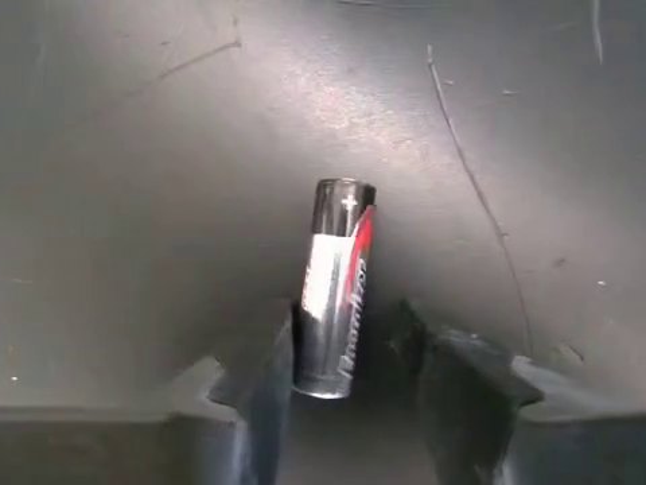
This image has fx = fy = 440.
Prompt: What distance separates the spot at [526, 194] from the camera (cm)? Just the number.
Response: 9.5

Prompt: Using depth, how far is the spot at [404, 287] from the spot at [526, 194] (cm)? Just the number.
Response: 3.3

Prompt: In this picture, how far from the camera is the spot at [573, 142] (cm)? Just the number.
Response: 9.6

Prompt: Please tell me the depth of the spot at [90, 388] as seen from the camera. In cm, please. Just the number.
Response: 9.1

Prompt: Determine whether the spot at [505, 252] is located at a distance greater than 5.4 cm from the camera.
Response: Yep.

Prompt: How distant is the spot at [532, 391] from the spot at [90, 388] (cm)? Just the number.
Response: 8.5

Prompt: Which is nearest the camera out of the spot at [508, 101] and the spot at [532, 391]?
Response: spot at [532, 391]

